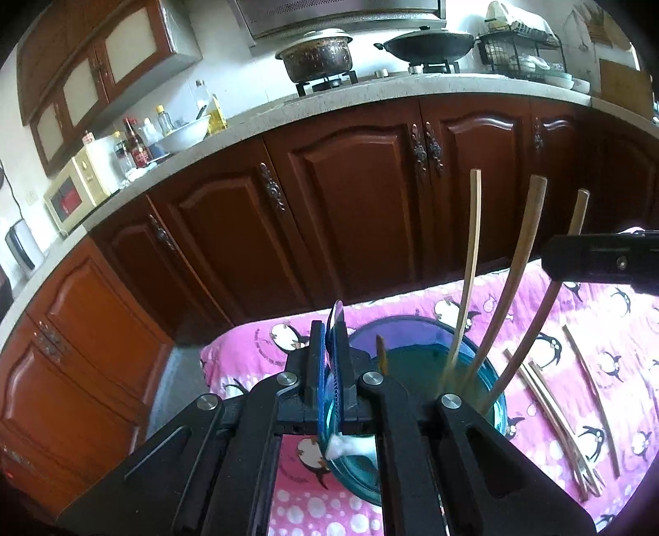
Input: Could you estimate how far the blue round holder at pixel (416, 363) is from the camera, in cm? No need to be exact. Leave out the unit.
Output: 16
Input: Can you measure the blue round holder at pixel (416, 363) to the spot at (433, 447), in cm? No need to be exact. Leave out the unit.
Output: 10
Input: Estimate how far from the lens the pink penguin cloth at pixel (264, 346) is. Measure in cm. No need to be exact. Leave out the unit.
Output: 29
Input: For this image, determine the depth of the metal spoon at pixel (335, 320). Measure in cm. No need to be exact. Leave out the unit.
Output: 12
